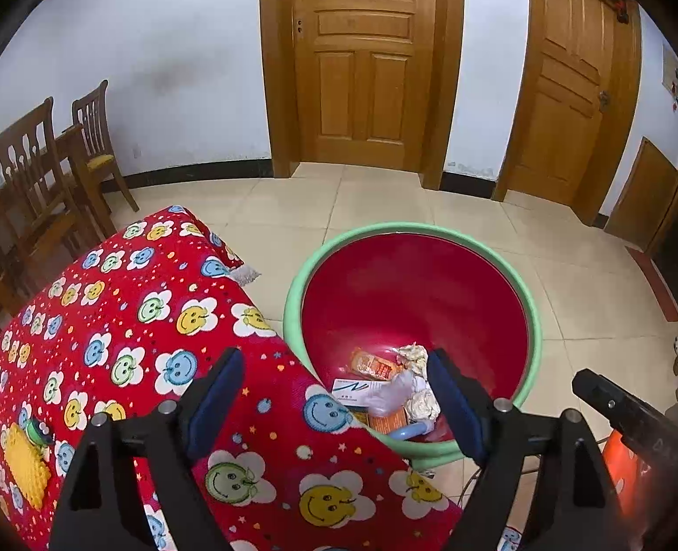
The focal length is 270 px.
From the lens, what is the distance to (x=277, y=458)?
122 mm

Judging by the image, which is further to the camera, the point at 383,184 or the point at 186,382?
the point at 383,184

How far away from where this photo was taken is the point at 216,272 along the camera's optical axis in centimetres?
22.3

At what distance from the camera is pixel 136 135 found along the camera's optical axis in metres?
1.329

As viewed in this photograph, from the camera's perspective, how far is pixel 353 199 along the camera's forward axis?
136.2cm

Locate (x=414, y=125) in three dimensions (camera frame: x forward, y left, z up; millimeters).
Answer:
(1396, -447, 897)

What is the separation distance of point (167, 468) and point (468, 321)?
35.6cm

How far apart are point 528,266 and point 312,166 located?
138.1 cm

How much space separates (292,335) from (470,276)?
222mm

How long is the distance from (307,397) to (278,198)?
135.2 centimetres

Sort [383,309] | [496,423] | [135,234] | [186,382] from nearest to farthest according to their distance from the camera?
[496,423]
[186,382]
[135,234]
[383,309]

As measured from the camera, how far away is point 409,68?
1.141 meters

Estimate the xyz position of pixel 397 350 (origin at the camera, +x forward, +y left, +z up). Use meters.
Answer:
(0.431, -0.097, -0.124)

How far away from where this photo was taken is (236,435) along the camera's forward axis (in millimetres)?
127

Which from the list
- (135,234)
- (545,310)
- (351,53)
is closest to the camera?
(135,234)

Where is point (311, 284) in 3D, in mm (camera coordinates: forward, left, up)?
(242, 25, -8)

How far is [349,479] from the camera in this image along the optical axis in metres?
0.114

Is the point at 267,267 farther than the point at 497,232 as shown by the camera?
No

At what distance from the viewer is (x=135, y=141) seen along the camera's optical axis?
136.5 cm

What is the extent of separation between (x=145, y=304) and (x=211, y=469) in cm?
15.7

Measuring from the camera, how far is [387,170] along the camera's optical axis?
1.614 m

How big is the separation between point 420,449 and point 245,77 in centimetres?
160.8

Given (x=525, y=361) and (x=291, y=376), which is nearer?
(x=291, y=376)
